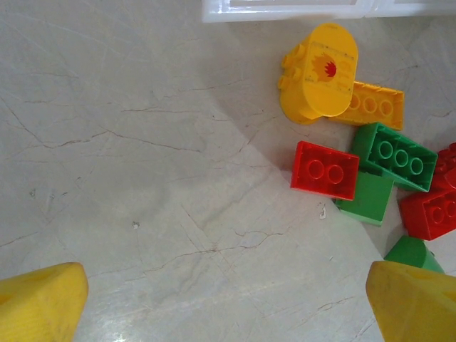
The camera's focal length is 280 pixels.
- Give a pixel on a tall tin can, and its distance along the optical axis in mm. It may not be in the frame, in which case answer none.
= none
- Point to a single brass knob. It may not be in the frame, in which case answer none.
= none
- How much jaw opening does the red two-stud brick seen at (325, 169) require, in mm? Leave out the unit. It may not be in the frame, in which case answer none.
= 32
